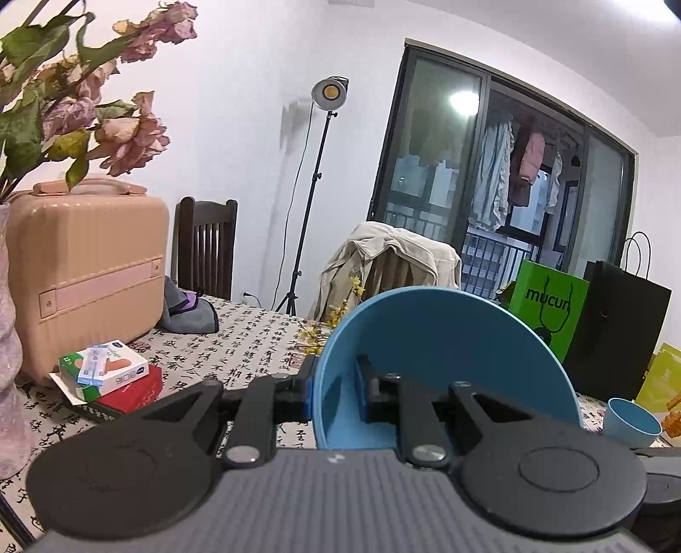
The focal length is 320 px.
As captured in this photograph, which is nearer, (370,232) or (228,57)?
(228,57)

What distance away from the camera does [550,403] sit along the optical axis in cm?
14.7

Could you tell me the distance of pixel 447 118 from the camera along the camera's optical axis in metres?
2.005

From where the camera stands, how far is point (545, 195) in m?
2.857

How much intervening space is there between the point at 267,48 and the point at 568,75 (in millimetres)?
2464

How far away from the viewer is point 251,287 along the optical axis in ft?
6.083

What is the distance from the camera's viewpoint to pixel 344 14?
1.719m

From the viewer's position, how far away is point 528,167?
241.4 centimetres

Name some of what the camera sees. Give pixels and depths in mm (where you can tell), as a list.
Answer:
- black bag [613,332]
- large blue bowl [447,362]: 190 mm
- pink suitcase [85,272]: 311 mm
- small blue cup [631,420]

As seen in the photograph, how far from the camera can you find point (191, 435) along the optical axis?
0.203ft

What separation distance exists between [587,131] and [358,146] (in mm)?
2099

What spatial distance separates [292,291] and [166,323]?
54.59 inches

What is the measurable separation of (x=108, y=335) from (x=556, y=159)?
3606 millimetres

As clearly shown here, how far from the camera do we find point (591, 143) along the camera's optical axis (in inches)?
75.80

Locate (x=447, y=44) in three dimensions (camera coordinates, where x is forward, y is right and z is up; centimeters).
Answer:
(176.9, 81.6, 176.4)

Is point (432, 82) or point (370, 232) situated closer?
point (370, 232)

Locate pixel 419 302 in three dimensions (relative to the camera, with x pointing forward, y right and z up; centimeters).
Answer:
(17.9, 4.7, -1.1)

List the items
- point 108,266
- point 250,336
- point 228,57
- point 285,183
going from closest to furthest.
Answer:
point 108,266 < point 250,336 < point 228,57 < point 285,183
